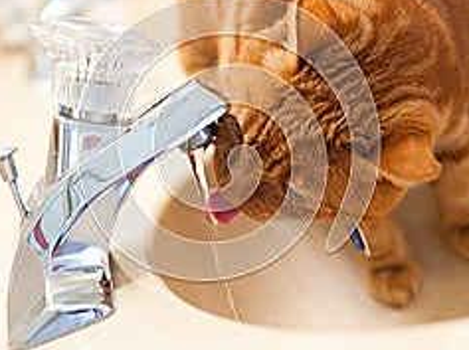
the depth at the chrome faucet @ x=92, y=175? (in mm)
621 millimetres
